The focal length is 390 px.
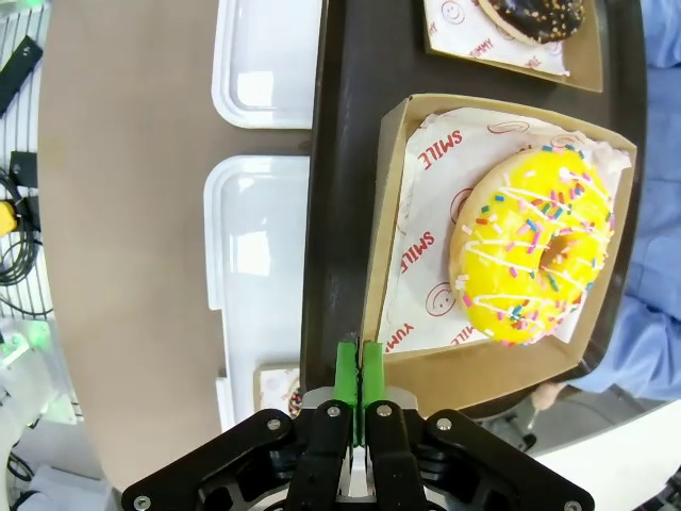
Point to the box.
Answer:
[468,381]

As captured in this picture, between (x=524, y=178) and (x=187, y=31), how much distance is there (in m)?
0.42

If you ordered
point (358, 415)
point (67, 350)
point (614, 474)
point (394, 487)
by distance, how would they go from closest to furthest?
point (394, 487), point (358, 415), point (67, 350), point (614, 474)

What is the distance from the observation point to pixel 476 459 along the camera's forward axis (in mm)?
83

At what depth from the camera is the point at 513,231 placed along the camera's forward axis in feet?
0.46

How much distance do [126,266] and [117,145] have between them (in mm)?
151

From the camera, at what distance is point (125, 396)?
0.48 meters

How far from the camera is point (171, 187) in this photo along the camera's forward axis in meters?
0.42

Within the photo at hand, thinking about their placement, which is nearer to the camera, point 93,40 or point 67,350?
point 93,40

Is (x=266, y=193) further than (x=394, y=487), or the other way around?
(x=266, y=193)

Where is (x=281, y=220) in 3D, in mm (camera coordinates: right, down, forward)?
(-69, -51, 442)

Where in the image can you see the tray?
(346,160)

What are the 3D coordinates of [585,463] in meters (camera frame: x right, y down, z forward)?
(0.615, 0.499, 0.738)

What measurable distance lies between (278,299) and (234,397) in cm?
15.3

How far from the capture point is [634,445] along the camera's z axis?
779 millimetres

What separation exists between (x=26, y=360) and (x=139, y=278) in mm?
374

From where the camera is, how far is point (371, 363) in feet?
0.42

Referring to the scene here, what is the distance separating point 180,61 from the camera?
0.38 m

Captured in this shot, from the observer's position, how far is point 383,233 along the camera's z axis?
142mm
